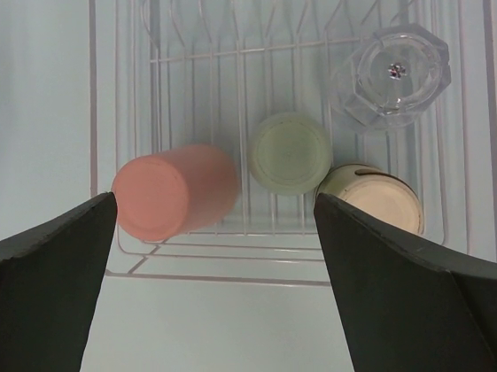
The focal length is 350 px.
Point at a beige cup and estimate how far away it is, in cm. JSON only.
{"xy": [374, 190], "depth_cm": 25.0}
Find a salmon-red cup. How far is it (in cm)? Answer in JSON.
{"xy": [179, 190], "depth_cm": 23.7}
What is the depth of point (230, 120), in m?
0.38
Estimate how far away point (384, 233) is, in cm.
9.7
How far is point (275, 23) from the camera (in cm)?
37.3
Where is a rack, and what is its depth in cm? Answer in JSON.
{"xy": [234, 35], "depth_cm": 38.4}
